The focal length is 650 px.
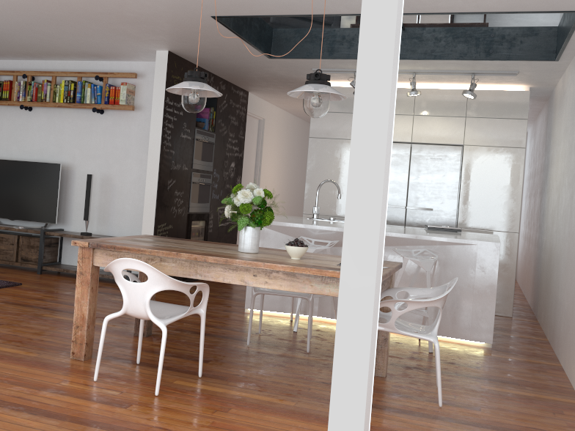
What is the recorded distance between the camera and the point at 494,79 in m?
6.92

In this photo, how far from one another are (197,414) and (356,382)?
6.08 ft

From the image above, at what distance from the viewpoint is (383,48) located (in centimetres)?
156

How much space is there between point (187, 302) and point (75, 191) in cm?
225

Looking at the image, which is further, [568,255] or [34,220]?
[34,220]

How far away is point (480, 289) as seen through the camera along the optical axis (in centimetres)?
539

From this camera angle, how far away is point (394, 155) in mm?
7482

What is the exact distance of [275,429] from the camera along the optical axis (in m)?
3.13

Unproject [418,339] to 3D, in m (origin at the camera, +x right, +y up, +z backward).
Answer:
(1.09, -1.04, -5.53)

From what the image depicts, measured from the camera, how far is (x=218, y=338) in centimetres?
492

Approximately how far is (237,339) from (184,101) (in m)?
1.86

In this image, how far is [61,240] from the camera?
7594 millimetres

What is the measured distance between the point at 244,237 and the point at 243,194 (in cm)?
27

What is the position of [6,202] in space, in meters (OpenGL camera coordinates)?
(-3.34, 0.15, -7.59)

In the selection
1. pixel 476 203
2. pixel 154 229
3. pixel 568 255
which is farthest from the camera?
pixel 476 203

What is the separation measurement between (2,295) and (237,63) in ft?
11.0

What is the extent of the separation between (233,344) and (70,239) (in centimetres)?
360

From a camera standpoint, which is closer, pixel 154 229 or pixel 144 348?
pixel 144 348

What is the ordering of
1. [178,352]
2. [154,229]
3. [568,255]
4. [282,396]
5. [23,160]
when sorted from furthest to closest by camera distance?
[23,160] > [154,229] > [568,255] > [178,352] > [282,396]

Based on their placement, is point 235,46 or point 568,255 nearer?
point 568,255

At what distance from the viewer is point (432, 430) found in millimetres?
3336

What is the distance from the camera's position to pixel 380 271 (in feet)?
5.37

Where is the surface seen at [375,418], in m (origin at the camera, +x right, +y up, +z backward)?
(0.46, -1.05, -3.44)
